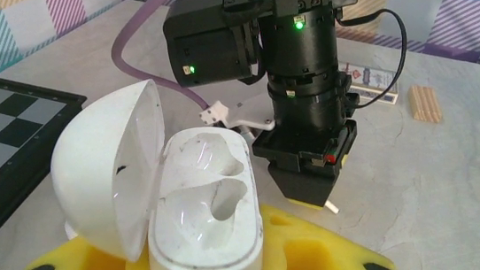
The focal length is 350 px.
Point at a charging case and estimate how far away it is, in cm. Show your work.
Pixel: (205, 232)
Edge pixels: (73, 120), (261, 261)
Size in the image = sqrt((261 - 73)^2 + (261 - 120)^2) = 235 px
Physical size: about 4.1 cm
Distance = focal length * physical size / size in the image = 350 * 4.1 / 235 = 6.1 cm
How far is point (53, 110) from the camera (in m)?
0.42
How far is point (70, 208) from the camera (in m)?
0.05
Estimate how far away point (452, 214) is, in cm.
33.5
